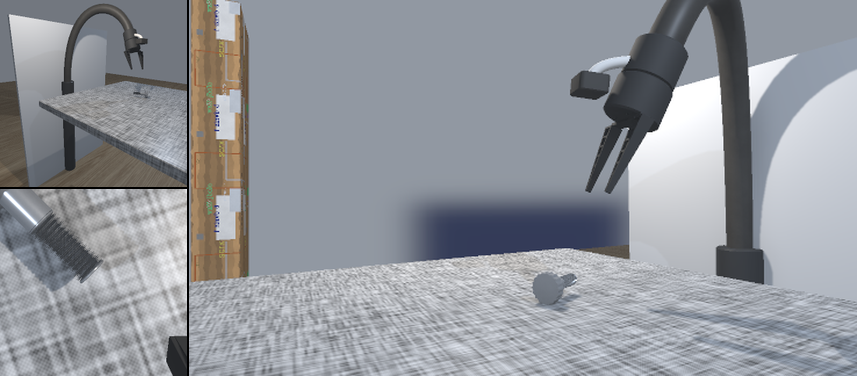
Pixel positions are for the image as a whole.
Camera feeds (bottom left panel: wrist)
Input: Work out whether the surface at (151, 303) or the bolt @ (25, 206) is the more distant one.
Output: The surface at (151, 303)
Input: So how far away from us is the surface at (142, 264) in this picture?
Output: Approx. 265mm
Input: Tell me the distance between the camera and the surface at (126, 255).
Output: Approx. 264mm
Input: The surface at (63, 316) is how far from the bolt @ (25, 206)?
Output: Approx. 62mm
Input: How much is the distance from the surface at (151, 303) to the surface at (24, 314)?
Output: Approx. 65mm
